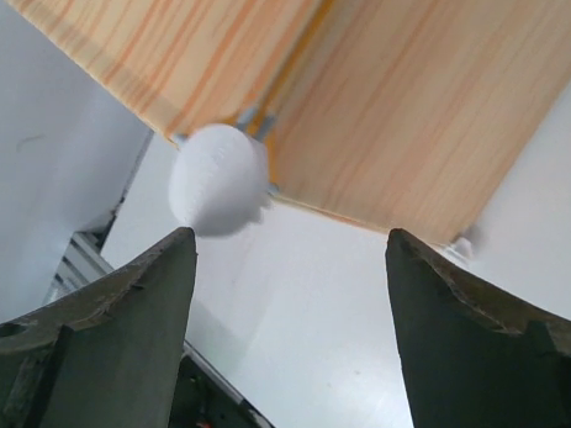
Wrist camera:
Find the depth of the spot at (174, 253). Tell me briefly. Looking through the camera, the spot at (174, 253) is about 4.8in away.
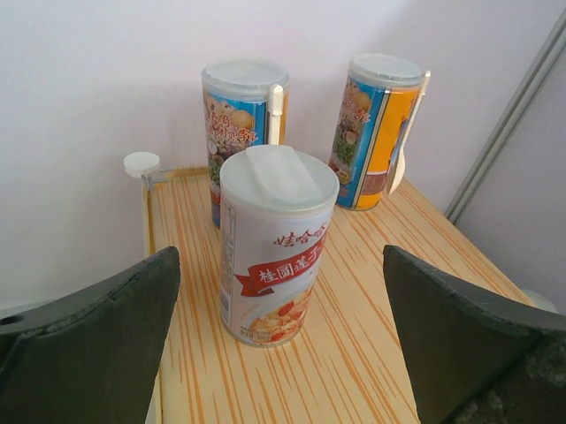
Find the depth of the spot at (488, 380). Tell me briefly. Looking through the camera, the spot at (488, 380) is about 2.9in away.
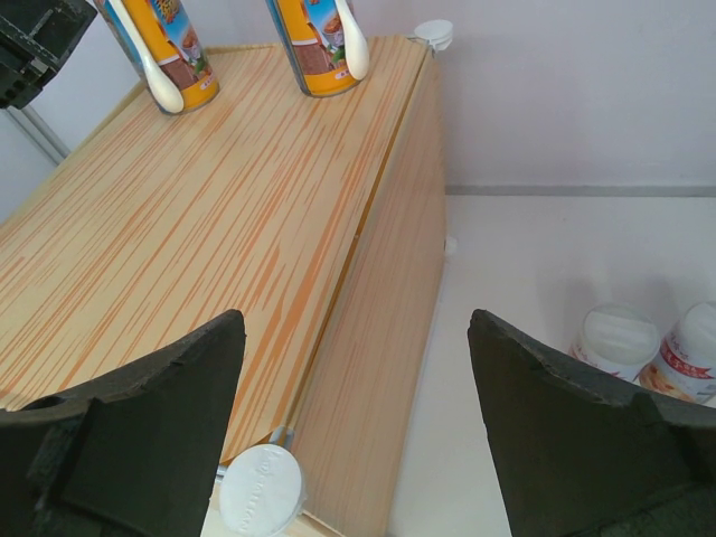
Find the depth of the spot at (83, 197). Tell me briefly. Looking through the camera, the spot at (83, 197) is about 14.0in away.
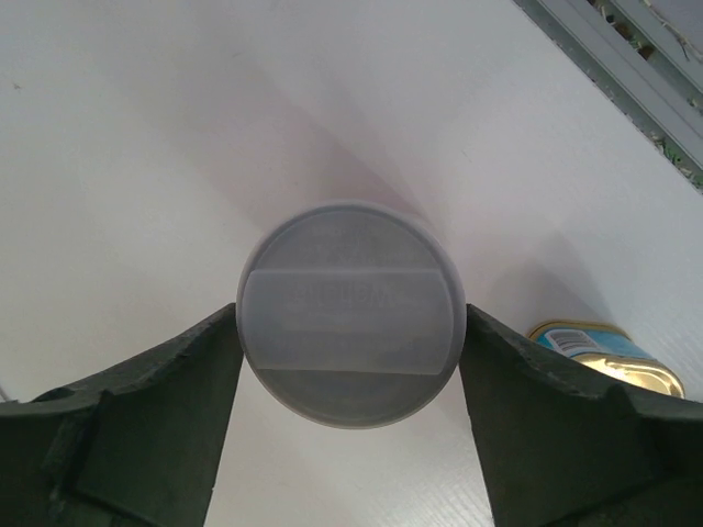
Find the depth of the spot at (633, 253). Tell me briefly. Looking through the camera, the spot at (633, 253) is about 8.5in away.
